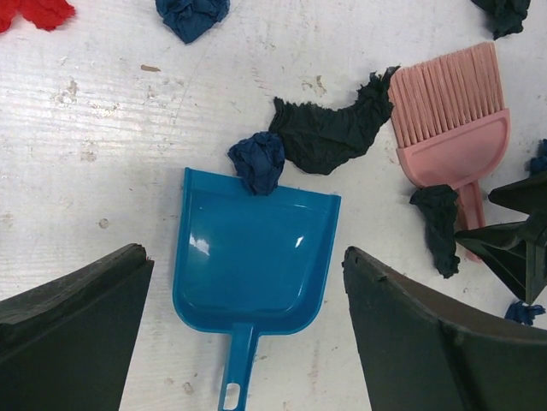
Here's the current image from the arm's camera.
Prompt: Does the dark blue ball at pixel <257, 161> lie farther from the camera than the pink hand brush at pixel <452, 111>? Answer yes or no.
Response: no

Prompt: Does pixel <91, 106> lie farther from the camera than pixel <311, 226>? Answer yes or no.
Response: no

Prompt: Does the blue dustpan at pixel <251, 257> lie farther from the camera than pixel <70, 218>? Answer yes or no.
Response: yes

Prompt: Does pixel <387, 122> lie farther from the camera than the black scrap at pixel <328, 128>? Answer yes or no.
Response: yes

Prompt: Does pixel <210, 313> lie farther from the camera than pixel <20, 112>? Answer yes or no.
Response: yes

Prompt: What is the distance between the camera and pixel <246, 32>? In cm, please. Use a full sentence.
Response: Seen from the camera, pixel <246, 32> lies at a depth of 26.6 centimetres.

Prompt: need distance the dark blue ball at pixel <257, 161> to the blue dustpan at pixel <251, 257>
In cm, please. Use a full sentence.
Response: The dark blue ball at pixel <257, 161> and the blue dustpan at pixel <251, 257> are 7.6 centimetres apart.

